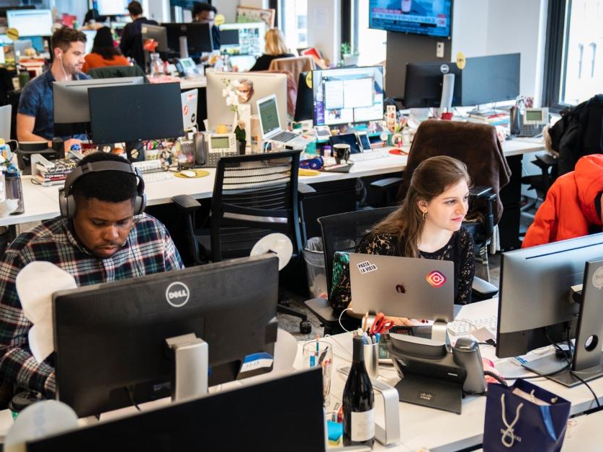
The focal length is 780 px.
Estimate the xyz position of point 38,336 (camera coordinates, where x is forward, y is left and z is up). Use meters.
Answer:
(1.49, 0.50, -0.21)

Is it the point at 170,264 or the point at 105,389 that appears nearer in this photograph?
the point at 105,389

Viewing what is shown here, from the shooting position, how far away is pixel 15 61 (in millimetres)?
8367

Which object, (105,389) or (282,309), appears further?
(282,309)

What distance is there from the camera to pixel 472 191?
3974 mm

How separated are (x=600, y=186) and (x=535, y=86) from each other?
3277mm

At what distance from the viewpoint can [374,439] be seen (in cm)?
185

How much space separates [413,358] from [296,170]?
180 cm

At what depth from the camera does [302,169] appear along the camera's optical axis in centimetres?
435

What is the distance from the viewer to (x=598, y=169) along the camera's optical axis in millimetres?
3199

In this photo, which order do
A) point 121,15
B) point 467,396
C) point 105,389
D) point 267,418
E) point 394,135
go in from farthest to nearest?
point 121,15, point 394,135, point 467,396, point 105,389, point 267,418

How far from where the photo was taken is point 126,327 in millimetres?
1507

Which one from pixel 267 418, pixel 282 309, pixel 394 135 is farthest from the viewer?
pixel 394 135

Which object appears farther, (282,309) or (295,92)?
(295,92)

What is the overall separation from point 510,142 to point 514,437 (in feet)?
12.1

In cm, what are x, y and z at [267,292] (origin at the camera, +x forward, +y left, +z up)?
(169, 7, -14)

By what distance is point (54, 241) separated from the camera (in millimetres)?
2122

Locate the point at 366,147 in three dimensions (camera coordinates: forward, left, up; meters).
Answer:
(4.84, -0.40, 0.48)

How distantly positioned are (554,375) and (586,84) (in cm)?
439

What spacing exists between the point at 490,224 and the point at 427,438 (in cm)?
232

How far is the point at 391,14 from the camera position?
24.4ft

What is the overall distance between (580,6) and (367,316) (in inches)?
180

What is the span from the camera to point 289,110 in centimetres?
575
